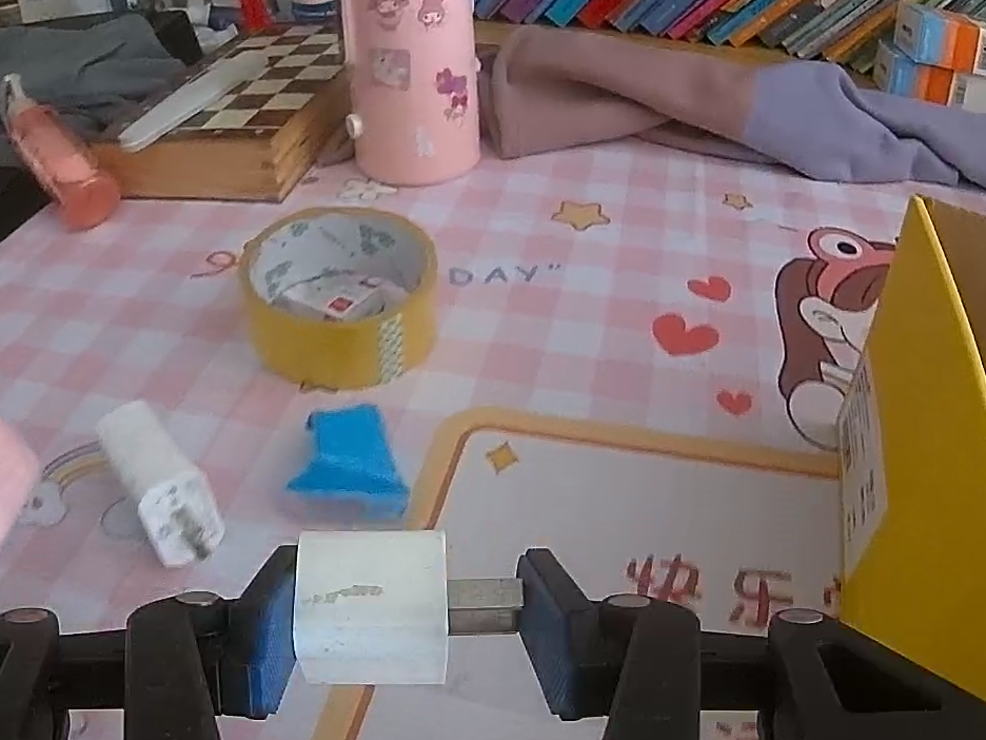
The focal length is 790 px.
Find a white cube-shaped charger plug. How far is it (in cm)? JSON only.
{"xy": [373, 610], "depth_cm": 11.9}
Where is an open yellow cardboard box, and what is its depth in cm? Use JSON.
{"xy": [952, 479], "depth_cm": 16.7}
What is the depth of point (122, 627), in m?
0.261
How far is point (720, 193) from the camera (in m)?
0.470
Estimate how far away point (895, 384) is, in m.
0.232
